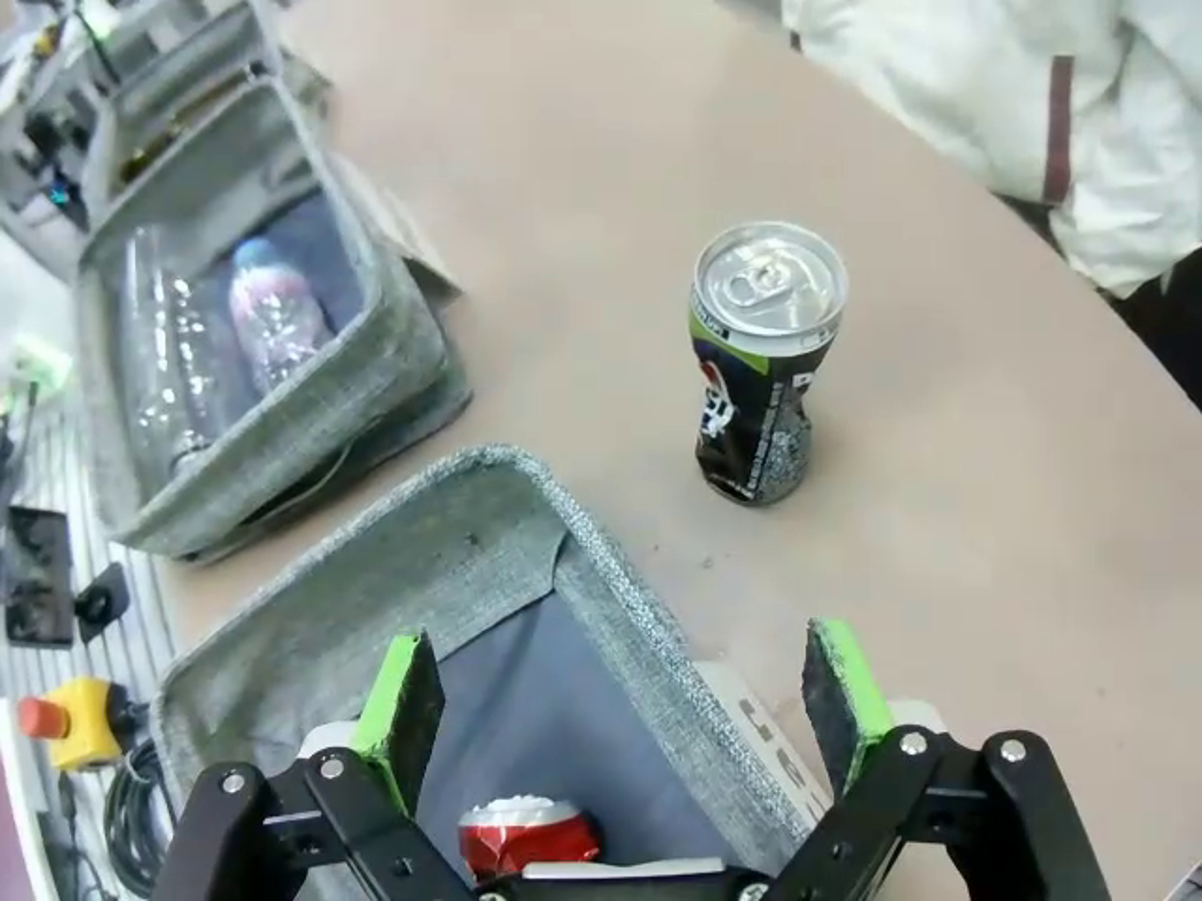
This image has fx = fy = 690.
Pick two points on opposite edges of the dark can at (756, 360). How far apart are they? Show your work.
True size ≈ 4.5 cm
Edge pixels: (694, 346), (813, 374)
Size in the image = √((813 − 694)² + (374 − 346)²) = 122 px
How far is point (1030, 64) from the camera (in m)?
0.38
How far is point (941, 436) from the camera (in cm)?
32.4
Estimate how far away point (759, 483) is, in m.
0.30
